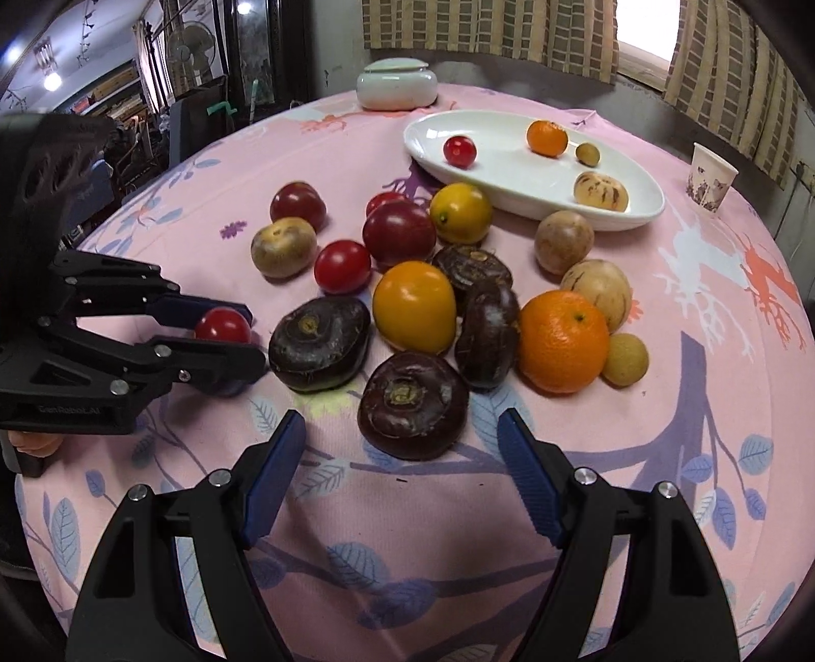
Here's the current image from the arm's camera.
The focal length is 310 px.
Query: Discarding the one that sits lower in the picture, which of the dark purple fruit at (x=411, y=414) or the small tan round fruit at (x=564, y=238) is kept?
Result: The small tan round fruit
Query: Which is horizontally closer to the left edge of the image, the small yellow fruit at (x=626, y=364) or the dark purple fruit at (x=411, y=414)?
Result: The dark purple fruit
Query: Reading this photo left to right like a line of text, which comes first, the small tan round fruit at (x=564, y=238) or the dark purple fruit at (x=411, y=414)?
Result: The dark purple fruit
